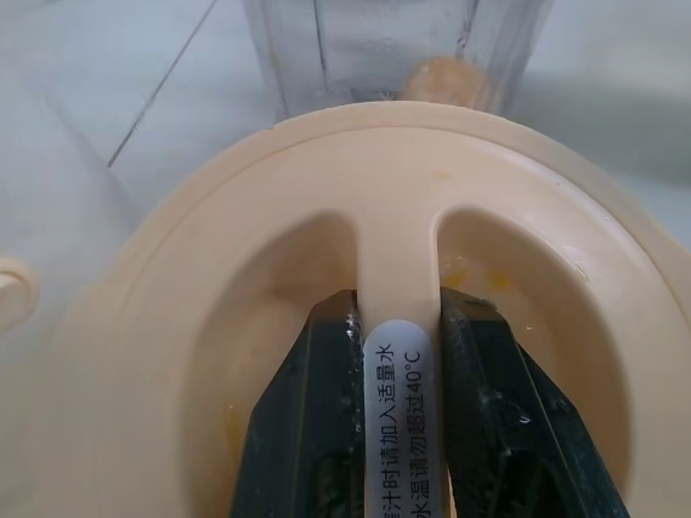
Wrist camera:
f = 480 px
(1) Please report the distance between the lens and the spot at (402, 346). Give it in cm. Round it. Reply in plain English.
Solution: The z-distance from the camera to the spot at (402, 346) is 8 cm.
(2) Determine whether the spot at (296, 266) is positioned farther from the camera than the spot at (445, 379). Yes or no?
Solution: Yes
(3) delta depth the spot at (453, 246) vs the spot at (425, 510) (cm)? Round it. Reply in plain English.
Solution: The spot at (453, 246) is more remote from the camera than the spot at (425, 510) by 3 cm.
(4) Is it the case that the spot at (306, 163) is closer to the camera than the spot at (617, 64)? Yes or no?
Solution: Yes
